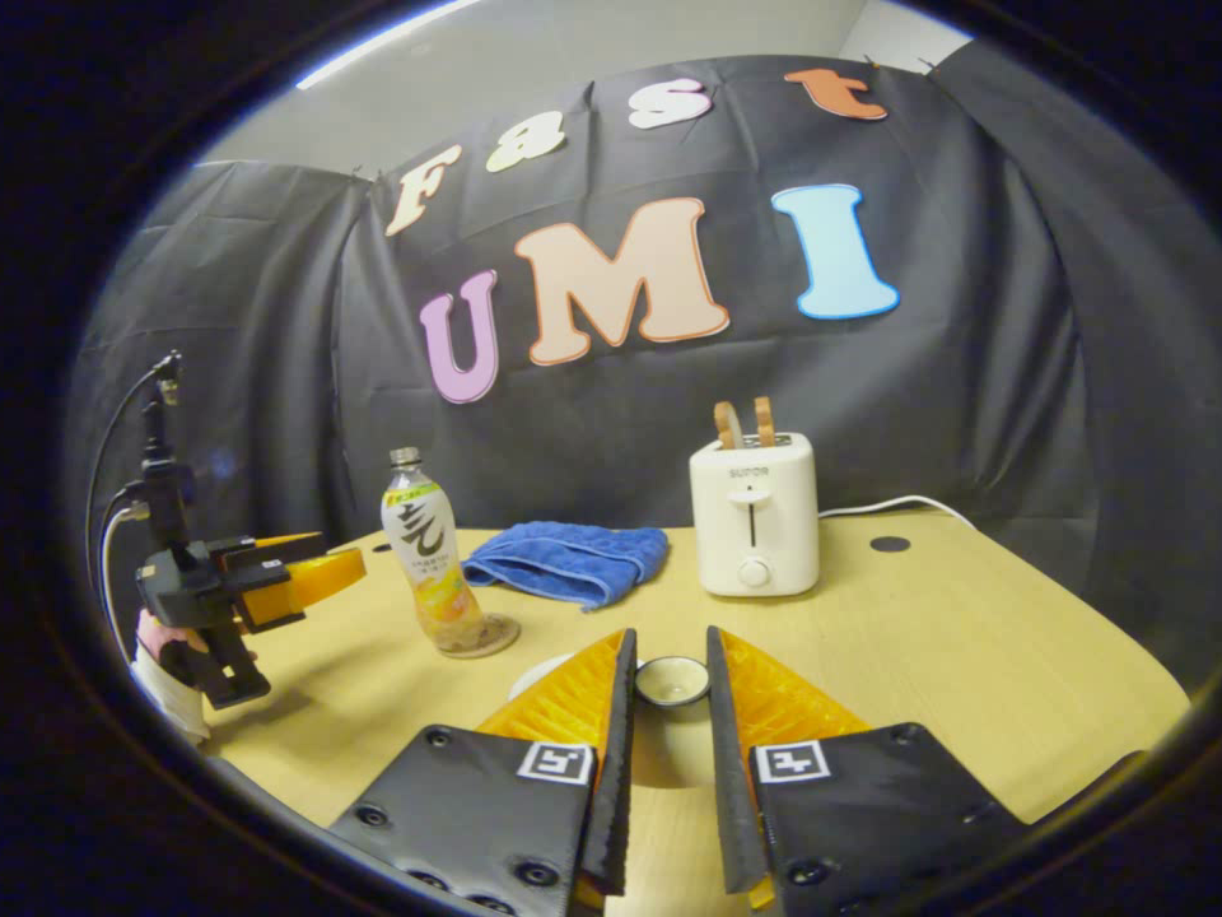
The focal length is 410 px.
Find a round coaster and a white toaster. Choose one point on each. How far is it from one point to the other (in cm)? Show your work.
Round coaster: pixel (503, 628), depth ≈ 37.4 cm
White toaster: pixel (758, 479), depth ≈ 39.6 cm
Gap across the image ≈ 31.4 cm
Depth gap = 39.6 − 37.4 = 2.2 cm
Total distance = √(gap across the image² + depth gap²) = √(31.4² + 2.2²) = 31.5 cm
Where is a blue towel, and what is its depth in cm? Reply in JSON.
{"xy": [565, 562], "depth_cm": 48.2}
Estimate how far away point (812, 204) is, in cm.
58.1
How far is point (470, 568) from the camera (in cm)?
50.6
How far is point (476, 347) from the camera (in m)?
0.78
